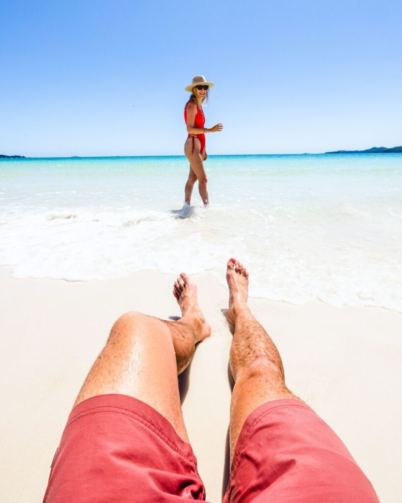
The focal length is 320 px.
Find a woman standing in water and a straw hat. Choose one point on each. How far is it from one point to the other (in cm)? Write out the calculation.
Woman standing in water: at (197, 136), depth ≈ 439.2 cm
Straw hat: at (198, 82), depth ≈ 396.7 cm
Offset across the image ≈ 51.3 cm
Depth offset = 439.2 - 396.7 = 42.5 cm
Distance = √(offset across the image² + depth offset²) = √(51.3² + 42.5²) = 66.6 cm
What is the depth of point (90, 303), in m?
2.295
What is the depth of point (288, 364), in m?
1.817
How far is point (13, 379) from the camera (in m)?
1.750
